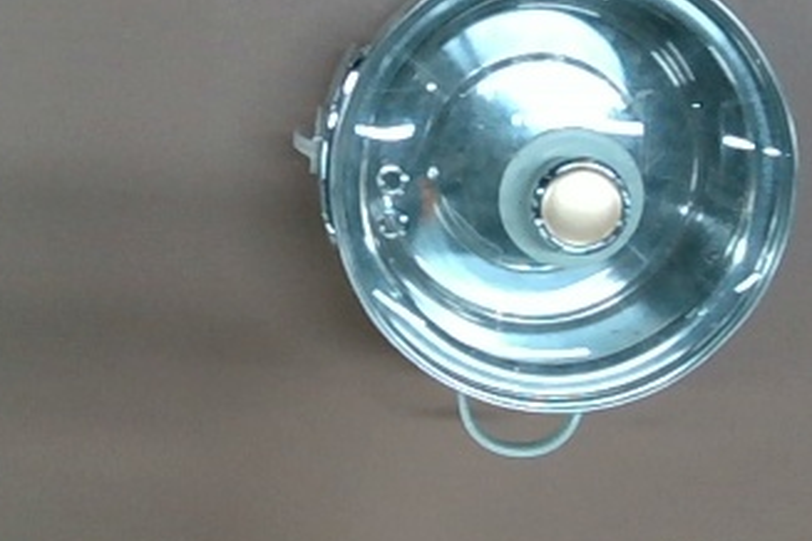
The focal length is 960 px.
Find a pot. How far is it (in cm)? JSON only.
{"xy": [557, 212], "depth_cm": 44.3}
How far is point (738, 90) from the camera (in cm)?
50.2
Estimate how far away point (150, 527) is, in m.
0.662
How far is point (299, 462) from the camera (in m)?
0.657
